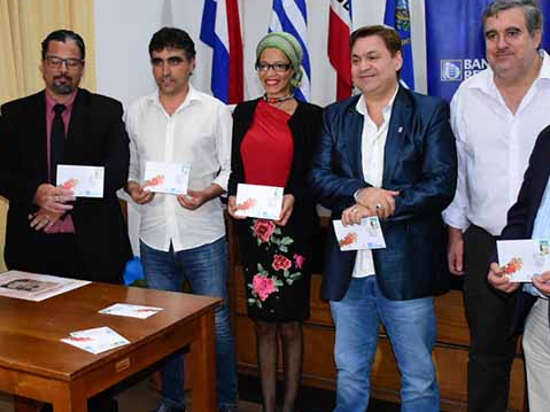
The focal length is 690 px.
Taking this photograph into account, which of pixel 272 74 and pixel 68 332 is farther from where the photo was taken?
pixel 272 74

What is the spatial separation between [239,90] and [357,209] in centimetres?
235

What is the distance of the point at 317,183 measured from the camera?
255 centimetres

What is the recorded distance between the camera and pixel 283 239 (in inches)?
104

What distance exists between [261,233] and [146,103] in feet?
2.56

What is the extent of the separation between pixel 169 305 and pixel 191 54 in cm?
113

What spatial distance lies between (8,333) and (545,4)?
3952 millimetres

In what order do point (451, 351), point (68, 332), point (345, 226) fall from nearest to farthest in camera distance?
point (68, 332) < point (345, 226) < point (451, 351)

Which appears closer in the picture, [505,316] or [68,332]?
[68,332]

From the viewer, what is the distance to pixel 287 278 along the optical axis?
267cm

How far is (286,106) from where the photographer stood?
8.84ft

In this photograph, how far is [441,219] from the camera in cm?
260

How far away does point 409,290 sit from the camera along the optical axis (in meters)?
2.48

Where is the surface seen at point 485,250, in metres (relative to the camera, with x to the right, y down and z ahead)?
(0.75, 0.16, 2.48)

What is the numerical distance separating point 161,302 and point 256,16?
383cm

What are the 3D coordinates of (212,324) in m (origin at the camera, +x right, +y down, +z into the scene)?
(-0.21, 0.39, 2.28)

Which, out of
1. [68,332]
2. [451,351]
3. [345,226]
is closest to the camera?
[68,332]

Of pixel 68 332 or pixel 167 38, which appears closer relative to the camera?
pixel 68 332

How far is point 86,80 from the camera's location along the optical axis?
4.12 metres

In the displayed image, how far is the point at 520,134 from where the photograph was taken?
2.34 meters

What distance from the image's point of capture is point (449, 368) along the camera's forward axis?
298cm

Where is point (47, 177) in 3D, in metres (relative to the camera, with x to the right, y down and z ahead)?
(-0.91, -0.11, 2.72)

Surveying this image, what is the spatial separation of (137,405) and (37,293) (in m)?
1.21
